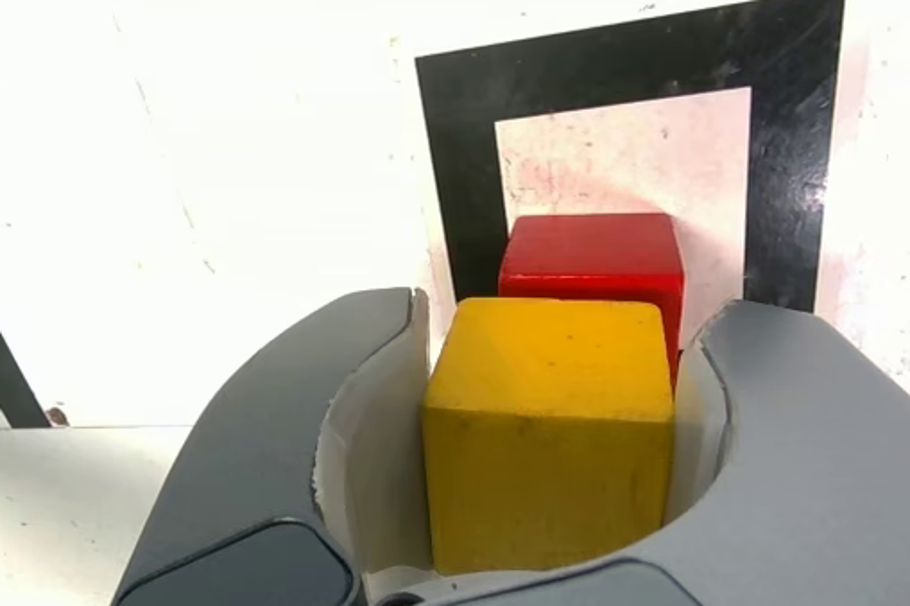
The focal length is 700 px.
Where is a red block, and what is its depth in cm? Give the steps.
Position in the image: (622, 259)
Edges: (498, 284), (682, 299)
Span in the image = √((682 − 498)² + (299 − 284)²) = 185 px
Physical span ≈ 4.0 cm
Distance from the camera = focal length × physical span ÷ span in the image = 700 × 4.0 ÷ 185 = 15.1 cm
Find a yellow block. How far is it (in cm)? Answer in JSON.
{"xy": [547, 407], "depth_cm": 11.2}
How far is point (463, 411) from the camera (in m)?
0.113
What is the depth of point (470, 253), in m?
0.199
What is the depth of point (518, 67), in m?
0.172
